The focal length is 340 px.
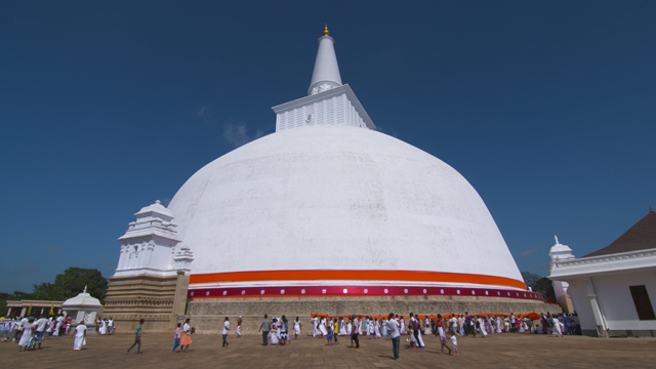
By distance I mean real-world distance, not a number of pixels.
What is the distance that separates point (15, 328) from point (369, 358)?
516 inches

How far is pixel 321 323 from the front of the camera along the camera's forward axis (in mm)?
11484

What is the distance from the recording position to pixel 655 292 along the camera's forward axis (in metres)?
11.5

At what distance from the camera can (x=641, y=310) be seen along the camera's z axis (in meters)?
11.6

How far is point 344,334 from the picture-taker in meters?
11.8

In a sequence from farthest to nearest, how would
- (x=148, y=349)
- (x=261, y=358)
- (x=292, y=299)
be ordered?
(x=292, y=299), (x=148, y=349), (x=261, y=358)

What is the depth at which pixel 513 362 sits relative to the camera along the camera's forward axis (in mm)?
6578

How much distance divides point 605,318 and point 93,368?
607 inches

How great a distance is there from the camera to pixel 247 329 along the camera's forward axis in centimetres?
1198

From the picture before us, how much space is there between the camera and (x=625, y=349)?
8.49 metres

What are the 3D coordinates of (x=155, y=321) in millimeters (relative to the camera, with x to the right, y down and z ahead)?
(-6202, 4914, 12336)

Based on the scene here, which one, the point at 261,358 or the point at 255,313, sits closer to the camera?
the point at 261,358

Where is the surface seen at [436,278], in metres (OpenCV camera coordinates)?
(4.11, 3.56, 13.05)

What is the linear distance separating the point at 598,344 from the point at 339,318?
7518mm

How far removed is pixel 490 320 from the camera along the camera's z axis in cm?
1346

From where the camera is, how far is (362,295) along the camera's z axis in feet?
40.0

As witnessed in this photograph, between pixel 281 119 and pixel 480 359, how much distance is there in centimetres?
2036

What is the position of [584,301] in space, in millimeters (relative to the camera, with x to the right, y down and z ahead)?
(9863, 4508, 13195)

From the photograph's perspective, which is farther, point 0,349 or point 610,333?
point 610,333

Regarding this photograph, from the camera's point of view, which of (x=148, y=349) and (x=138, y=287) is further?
(x=138, y=287)

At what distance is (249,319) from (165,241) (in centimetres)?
471

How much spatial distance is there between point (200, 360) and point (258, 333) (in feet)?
18.1

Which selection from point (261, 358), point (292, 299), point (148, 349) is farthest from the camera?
point (292, 299)
